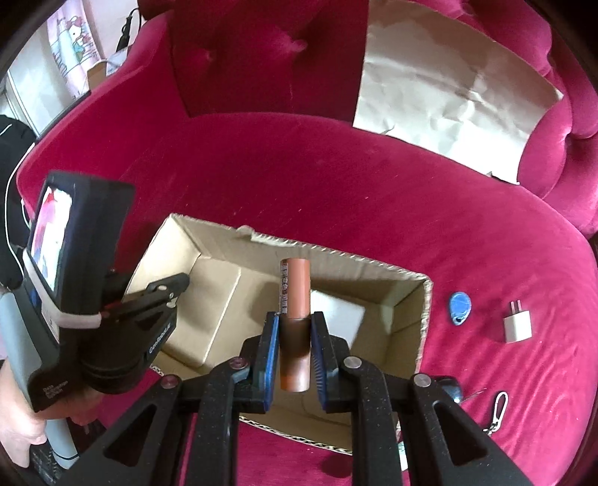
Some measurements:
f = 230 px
<question>Using depth, how far is the open cardboard box at pixel (221, 269) from the blue key fob at pixel (459, 306)?</question>
<answer>24.2 centimetres.</answer>
<question>Using depth, how far is the brown tube at pixel (295, 296) from the point at (158, 216)?</question>
<answer>24.7 centimetres.</answer>
<question>Using depth, how far is the point at (348, 335) from the point at (108, 316)?</question>
<answer>16.5 centimetres.</answer>
<question>Using depth, how far is the point at (262, 405) from the point at (442, 341)?</question>
<answer>18.8 centimetres.</answer>
<question>Using depth, how far is the point at (458, 187) from the point at (382, 273)?</question>
<answer>22.2 centimetres.</answer>
<question>How far is the point at (458, 187) from where the picture was taken?</question>
<answer>24.6 centimetres.</answer>
<question>As seen in the photo, which lies farther from the camera: the blue key fob at pixel (459, 306) or the point at (262, 405)?</question>
<answer>The blue key fob at pixel (459, 306).</answer>
<question>Which has the larger depth value, the open cardboard box at pixel (221, 269) or the brown tube at pixel (295, 296)?</question>
<answer>The open cardboard box.</answer>
